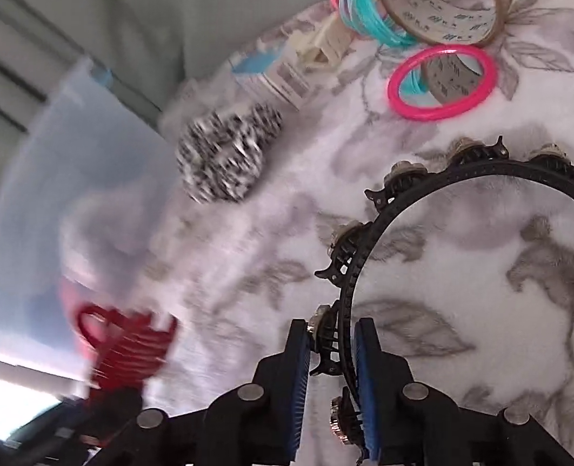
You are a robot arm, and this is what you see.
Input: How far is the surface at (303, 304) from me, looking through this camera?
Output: 6.5 inches
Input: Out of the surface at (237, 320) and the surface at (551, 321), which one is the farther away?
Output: The surface at (237, 320)
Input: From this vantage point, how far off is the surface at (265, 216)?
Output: 8.5 inches
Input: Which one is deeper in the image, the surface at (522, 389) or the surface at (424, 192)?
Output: The surface at (424, 192)
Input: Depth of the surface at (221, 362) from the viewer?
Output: 7.3 inches
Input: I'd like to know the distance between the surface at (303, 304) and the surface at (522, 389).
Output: 4.3 inches
